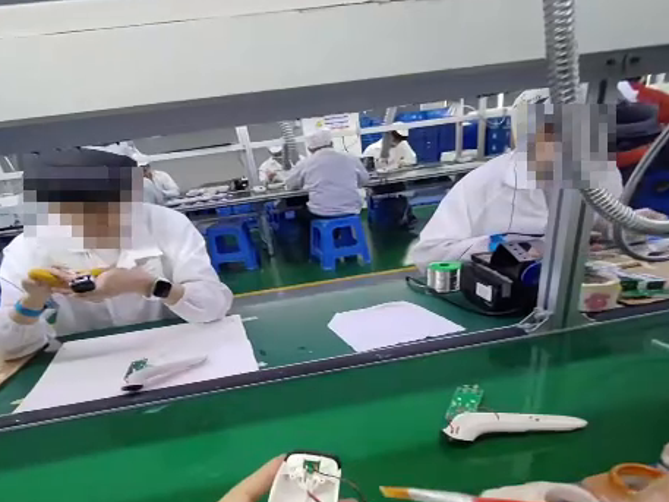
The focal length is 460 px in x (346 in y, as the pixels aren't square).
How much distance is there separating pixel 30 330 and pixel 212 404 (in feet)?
1.39

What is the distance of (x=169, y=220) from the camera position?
0.99m

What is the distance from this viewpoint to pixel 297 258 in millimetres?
5561

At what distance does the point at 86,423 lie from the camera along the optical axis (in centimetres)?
55.7

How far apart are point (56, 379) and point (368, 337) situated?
1.793 ft

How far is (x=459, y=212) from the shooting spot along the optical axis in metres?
1.23

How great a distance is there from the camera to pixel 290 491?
0.762ft

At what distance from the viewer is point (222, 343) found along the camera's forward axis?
79.4cm

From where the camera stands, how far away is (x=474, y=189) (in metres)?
1.21

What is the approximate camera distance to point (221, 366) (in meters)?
0.69

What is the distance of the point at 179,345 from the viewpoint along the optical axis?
0.80m

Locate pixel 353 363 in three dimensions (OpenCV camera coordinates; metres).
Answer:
(0.029, 0.231, 0.683)

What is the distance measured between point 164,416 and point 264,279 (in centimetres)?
506.7

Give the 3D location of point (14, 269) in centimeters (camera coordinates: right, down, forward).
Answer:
(-65.1, 4.5, 85.1)

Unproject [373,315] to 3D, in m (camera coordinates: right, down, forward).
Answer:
(0.073, 0.171, 0.902)

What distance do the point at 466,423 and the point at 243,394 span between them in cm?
30.4
